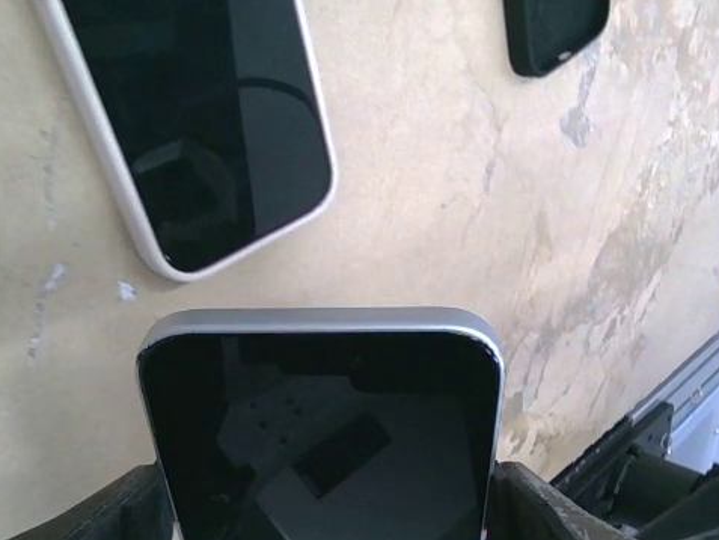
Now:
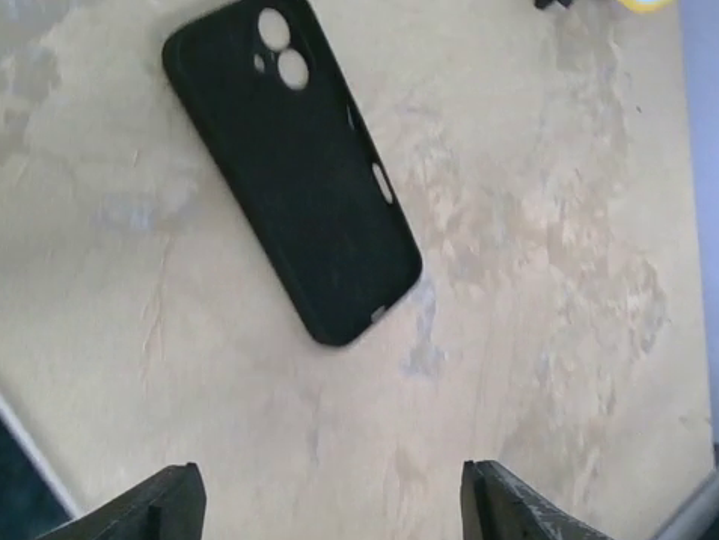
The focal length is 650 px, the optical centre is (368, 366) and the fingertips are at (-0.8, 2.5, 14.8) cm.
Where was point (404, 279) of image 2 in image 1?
[585, 31]
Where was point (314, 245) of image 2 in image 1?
out of view
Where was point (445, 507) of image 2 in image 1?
[558, 281]
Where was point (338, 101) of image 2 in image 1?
out of view
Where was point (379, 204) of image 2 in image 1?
out of view
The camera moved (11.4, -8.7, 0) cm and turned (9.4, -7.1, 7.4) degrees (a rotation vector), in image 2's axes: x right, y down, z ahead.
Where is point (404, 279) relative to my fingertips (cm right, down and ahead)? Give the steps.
Same point in image 1: (585, 31)
Lens distortion: small
Corrected for the turn = (585, 31) rotated by (-9.4, 7.1, -7.4) degrees = (621, 116)
Parallax in x = 621 − 404 = 217 px
Pixels from centre = 621 − 368 = 253 px
Depth = (focal length × move right − pixels from centre × move ahead) ÷ parallax = (650 × 11.4 − 253 × 0) ÷ 217 = (7410 − 0) ÷ 217 = 7410 ÷ 217 = 34.1 cm
Right of the camera = (x − centre x) × depth ÷ focal length = (404 − 368) × 34.1 ÷ 650 = 1.9 cm
Down from the camera = (y − centre y) × depth ÷ focal length = (279 − 366) × 34.1 ÷ 650 = -4.6 cm
Offset = (right, down, depth) − fingertips = (1.9, -4.6, 34.1) − (-0.8, 2.5, 14.8) = (2.7, -7.1, 19.3) cm
Would closing now pinch that exact spot? no
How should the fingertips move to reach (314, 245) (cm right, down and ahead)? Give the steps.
Same point in image 1: out of view, so can't triangulate
Depth ≈ 29.6 cm
Right of the camera = (x − centre x) × depth ÷ focal length = (314 − 368) × 29.6 ÷ 650 = -2.5 cm
Down from the camera = (y − centre y) × depth ÷ focal length = (245 − 366) × 29.6 ÷ 650 = -5.5 cm
Offset = (right, down, depth) − fingertips = (-2.5, -5.5, 29.6) − (-0.8, 2.5, 14.8) = (-1.7, -8.0, 14.8) cm
Would closing now pinch that exact spot? no
